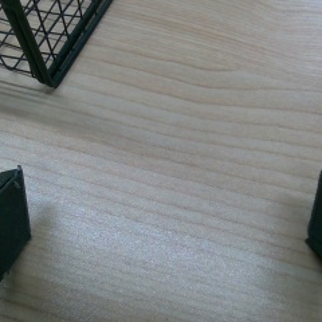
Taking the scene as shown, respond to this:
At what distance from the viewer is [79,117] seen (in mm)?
114

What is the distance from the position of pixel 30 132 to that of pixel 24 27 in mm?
38

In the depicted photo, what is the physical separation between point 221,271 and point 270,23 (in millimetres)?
119

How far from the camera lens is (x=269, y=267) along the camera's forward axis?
9.3cm

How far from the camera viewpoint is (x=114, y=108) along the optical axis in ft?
0.384

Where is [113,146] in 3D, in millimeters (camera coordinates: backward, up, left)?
(-109, 5, 18)

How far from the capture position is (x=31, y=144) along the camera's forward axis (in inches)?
4.25

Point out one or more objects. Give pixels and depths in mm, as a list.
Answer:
- table [208,101]: 121 mm

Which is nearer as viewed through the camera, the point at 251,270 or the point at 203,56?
the point at 251,270

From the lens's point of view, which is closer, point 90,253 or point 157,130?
point 90,253

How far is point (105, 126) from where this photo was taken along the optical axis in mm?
113

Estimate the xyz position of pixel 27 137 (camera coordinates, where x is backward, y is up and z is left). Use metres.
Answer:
(-0.109, 0.009, 0.051)

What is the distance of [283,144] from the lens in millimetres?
113

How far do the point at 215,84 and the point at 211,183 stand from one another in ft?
0.150

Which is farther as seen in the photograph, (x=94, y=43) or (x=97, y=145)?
(x=94, y=43)

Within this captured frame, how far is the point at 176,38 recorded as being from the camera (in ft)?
0.448

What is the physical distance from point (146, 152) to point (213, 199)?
0.029 m

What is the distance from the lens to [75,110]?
11.5 centimetres
